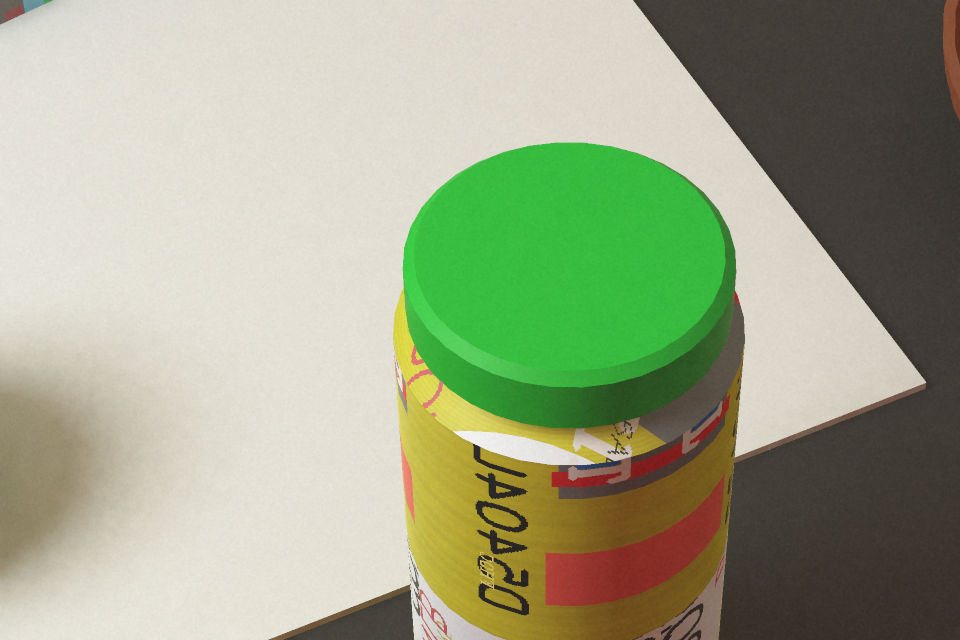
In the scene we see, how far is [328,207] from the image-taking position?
0.663 meters

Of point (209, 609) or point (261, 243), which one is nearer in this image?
point (209, 609)

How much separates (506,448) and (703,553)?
5.8 centimetres

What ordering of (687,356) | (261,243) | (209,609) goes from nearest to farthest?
(687,356), (209,609), (261,243)

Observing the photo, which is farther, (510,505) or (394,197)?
(394,197)

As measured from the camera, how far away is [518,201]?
45.2 cm

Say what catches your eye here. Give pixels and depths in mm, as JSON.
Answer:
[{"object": "jar", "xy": [568, 400], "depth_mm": 429}]

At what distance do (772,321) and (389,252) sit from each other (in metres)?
0.100

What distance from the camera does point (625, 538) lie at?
17.97 inches

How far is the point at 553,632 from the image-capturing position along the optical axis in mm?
476

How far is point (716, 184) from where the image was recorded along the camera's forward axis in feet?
2.184

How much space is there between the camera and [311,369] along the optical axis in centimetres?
62.6

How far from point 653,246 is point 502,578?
2.76 inches

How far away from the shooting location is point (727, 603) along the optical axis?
58.0cm

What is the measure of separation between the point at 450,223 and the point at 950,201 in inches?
9.84

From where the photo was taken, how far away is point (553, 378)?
1.398 ft

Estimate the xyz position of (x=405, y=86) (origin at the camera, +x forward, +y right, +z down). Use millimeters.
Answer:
(693, -20, -64)

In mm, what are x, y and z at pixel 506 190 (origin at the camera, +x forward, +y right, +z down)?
(454, 5, -23)
